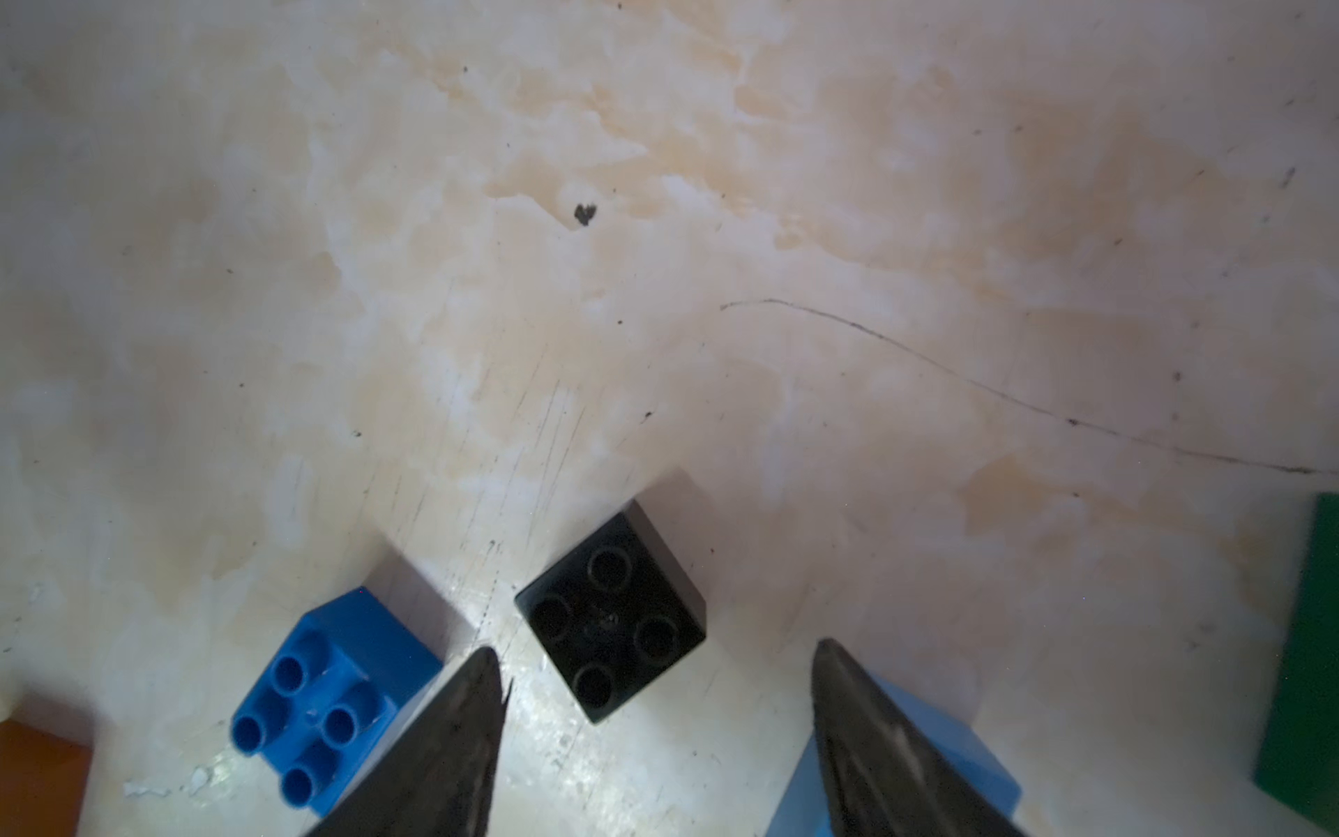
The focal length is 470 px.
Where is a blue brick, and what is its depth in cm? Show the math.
Pixel: (351, 667)
Endpoints: (275, 655), (380, 738)
Size in the image = √((380 - 275)² + (738 - 655)²) = 134 px
True size ≈ 3.0 cm
Depth = focal length · true size / size in the image = 470 · 3.0 / 134 = 10.5 cm
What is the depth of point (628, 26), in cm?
12.9
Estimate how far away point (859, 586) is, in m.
0.116
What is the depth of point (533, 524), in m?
0.125
